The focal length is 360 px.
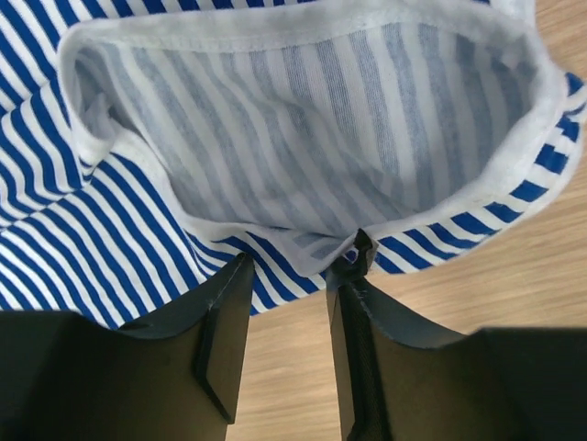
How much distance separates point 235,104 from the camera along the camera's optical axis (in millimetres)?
117

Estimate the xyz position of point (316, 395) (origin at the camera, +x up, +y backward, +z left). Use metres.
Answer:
(-0.098, -0.199, -0.012)

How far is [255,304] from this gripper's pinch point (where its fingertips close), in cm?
2.7

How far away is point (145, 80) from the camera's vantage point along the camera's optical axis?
11.6cm

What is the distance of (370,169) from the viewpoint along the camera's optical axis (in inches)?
4.76

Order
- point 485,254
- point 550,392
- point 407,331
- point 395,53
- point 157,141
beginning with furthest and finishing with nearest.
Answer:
point 485,254
point 157,141
point 395,53
point 407,331
point 550,392

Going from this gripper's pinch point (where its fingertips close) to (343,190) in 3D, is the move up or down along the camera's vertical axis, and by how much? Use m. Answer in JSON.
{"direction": "up", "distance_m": 0.028}

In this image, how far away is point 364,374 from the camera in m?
0.073

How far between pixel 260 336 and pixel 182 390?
122 mm

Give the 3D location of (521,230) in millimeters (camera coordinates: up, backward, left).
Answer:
(-4, -137, -87)

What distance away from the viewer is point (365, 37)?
0.333 ft

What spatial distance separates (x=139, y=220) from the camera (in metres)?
0.145

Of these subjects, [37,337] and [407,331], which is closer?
[37,337]

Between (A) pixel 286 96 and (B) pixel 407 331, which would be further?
(A) pixel 286 96

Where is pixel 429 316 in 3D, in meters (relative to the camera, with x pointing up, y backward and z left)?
(-0.044, -0.163, -0.061)

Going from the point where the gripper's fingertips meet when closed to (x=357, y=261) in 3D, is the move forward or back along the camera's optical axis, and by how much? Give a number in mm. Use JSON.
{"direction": "back", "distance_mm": 23}

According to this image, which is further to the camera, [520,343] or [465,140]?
[465,140]

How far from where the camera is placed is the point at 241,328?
0.389ft

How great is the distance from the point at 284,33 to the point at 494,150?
72 millimetres

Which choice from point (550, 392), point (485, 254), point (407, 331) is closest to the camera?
point (550, 392)

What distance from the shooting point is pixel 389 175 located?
0.394 feet

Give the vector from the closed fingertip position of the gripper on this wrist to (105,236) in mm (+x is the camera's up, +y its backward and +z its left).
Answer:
(11, -2, 78)

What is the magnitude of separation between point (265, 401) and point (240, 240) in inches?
4.69

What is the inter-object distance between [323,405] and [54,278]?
0.155 meters

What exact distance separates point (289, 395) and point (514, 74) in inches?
7.28

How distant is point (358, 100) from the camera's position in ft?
0.360

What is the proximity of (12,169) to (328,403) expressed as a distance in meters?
0.189
